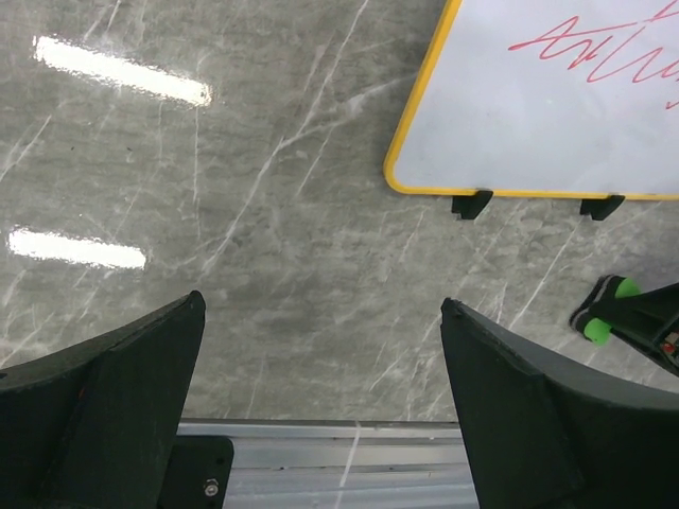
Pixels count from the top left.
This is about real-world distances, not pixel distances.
If I drew a straight line from point column 198, row 318 to point column 636, row 270, how long would it be? -> 489 mm.
How far is point column 636, row 270 from where the picture was taken? -> 454 mm.
Tell me the distance from the viewpoint to point column 298, row 139. -> 303 mm.
Not the pixel distance, the real one: how far is point column 256, row 194 from point column 305, row 194? -> 37 mm.
the depth at point column 263, row 290? -> 319 mm.
Find the depth of point column 198, row 318. -> 143 mm.
